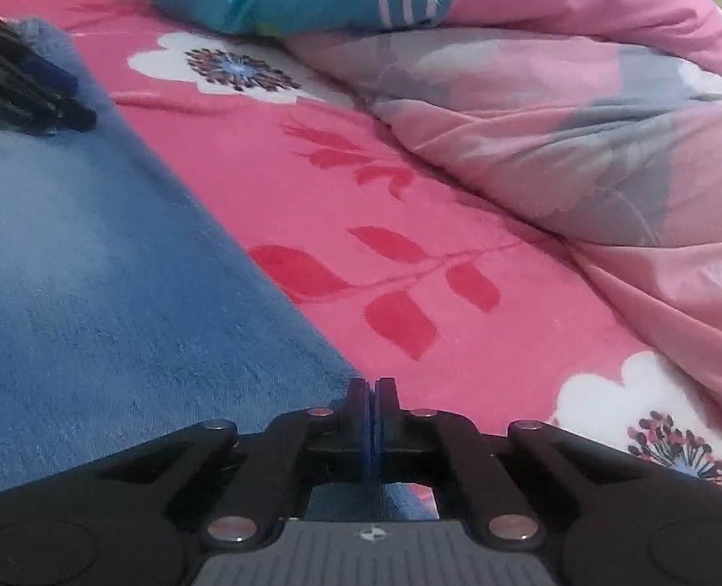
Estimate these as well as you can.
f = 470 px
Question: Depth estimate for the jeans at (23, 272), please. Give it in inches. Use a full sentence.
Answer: The depth of the jeans at (23, 272) is 7.2 in.

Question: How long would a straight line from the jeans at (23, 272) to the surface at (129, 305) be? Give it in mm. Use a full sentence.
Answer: Between the jeans at (23, 272) and the surface at (129, 305), the distance is 57 mm.

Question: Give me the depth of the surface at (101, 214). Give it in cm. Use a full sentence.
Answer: The surface at (101, 214) is at a depth of 23.0 cm.

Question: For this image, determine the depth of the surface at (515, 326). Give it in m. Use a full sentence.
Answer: The surface at (515, 326) lies at roughly 0.332 m from the camera.

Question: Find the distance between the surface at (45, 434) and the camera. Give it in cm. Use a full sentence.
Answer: The estimated depth of the surface at (45, 434) from the camera is 14.0 cm.

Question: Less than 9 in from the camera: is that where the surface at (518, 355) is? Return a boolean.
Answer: false

